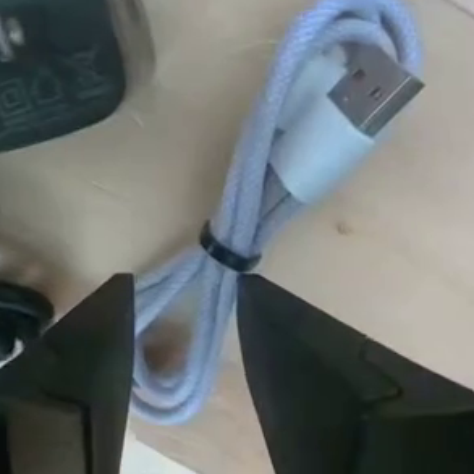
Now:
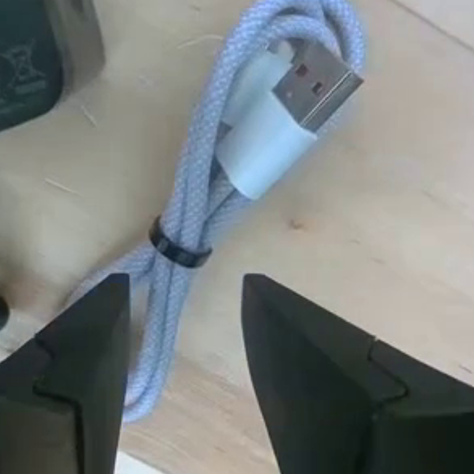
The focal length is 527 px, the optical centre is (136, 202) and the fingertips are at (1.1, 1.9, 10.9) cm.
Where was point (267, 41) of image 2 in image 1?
[323, 45]
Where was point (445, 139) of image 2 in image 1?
out of view
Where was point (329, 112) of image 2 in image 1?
[387, 117]
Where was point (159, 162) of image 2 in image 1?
[209, 166]
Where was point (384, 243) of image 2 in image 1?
[434, 249]
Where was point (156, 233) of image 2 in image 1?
[206, 237]
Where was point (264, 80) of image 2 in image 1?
[319, 84]
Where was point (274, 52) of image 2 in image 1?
[327, 56]
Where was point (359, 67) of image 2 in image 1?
[418, 71]
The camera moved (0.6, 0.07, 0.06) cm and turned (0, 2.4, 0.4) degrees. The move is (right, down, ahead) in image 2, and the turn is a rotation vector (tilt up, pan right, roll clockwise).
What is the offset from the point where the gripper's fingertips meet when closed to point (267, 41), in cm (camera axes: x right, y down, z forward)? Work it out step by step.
Match in image 1: (323, 45)
Lens distortion: small
With the camera's turn undone = (323, 45) rotated by (0, -2.4, -0.4) degrees = (297, 46)
Disparity in x = 297 - 267 = 30 px
Pixels from centre = 297 - 136 = 161 px
Depth = (focal length * move right - pixels from centre * move ahead) / disparity = (527 * 0.6 - 161 * 0.06) / 30 = (316.2 - 9.66) / 30 = 306.54 / 30 = 10.2 cm
Right of the camera = (x - centre x) * depth / focal length = (267 - 136) * 10.2 / 527 = 2.5 cm
Down from the camera = (y - centre y) * depth / focal length = (41 - 202) * 10.2 / 527 = -3.1 cm
Offset = (right, down, depth) - fingertips = (2.5, -3.1, 10.2) - (1.1, 1.9, 10.9) = (1.4, -5.0, -0.7) cm
Would closing now pinch that exact spot? no
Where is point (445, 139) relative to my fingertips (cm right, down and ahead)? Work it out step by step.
Match in image 1: out of view, so can't triangulate
Depth: about 11.3 cm
Right of the camera = (x - centre x) * depth / focal length = (445 - 136) * 11.3 / 527 = 6.6 cm
Down from the camera = (y - centre y) * depth / focal length = (139 - 202) * 11.3 / 527 = -1.4 cm
Offset = (right, down, depth) - fingertips = (6.6, -1.4, 11.3) - (1.1, 1.9, 10.9) = (5.5, -3.3, 0.4) cm
Would closing now pinch that exact spot? no
